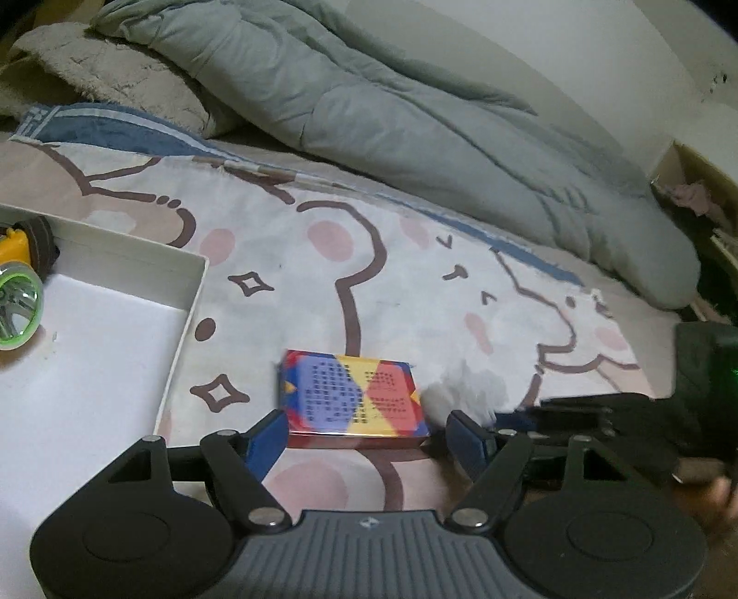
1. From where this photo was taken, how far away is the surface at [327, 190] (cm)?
Maybe 33.5 centimeters.
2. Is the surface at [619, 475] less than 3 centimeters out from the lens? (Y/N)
N.
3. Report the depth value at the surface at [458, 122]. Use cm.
Its depth is about 52.9 centimeters.
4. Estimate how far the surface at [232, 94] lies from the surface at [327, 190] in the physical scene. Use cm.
About 25.1 centimeters apart.
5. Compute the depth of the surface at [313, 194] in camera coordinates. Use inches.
About 13.1 inches.
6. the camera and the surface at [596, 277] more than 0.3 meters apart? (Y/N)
Y.
